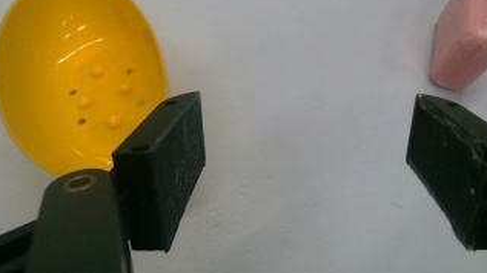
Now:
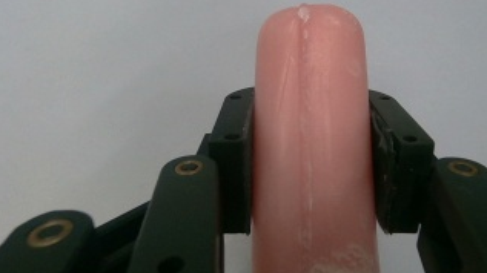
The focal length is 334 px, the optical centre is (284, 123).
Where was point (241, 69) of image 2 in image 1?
[379, 11]
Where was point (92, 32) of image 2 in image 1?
out of view
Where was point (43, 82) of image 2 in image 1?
out of view
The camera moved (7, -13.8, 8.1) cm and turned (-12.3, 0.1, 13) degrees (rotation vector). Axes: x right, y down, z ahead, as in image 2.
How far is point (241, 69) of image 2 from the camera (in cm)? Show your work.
In image 1: (379, 11)
Lens distortion: small
With the camera's turn undone = (379, 11) rotated by (12.3, -0.1, -13) degrees = (350, -97)
Parallax in y = -97 − 69 = -166 px
Pixels from centre = -97 − 123 = -220 px
Depth = (focal length × move down − pixels from centre × move ahead) / parallax = (334 × (-13.8) − (-220) × 8.1) / (-166) = (-4609.2 − (-1782)) / (-166) = -2827.2 / (-166) = 17.0 cm
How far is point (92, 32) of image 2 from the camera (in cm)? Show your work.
In image 1: out of view, so can't triangulate
Estimated depth ≈ 17.1 cm
